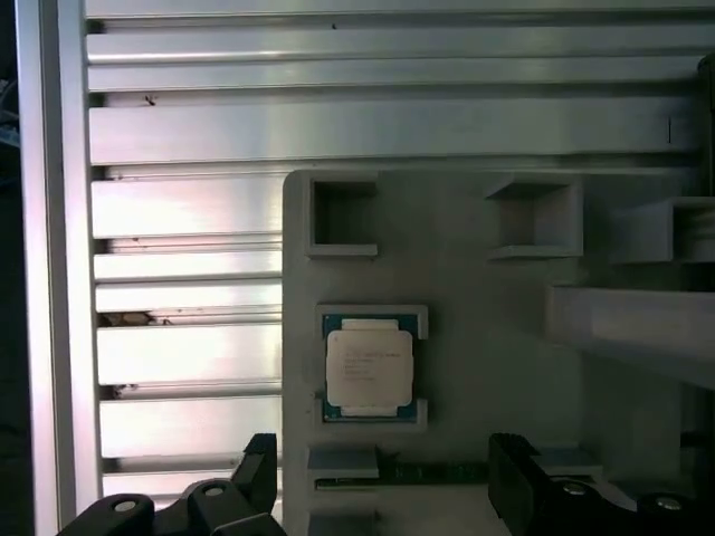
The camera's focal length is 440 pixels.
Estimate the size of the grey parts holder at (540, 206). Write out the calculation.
Actual span ≈ 3.9 cm
Edge pixels: (534, 172), (534, 258)
Apparent span = 258 - 172 = 86 px
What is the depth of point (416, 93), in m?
0.242
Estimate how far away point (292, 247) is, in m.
0.234
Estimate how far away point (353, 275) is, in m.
0.234
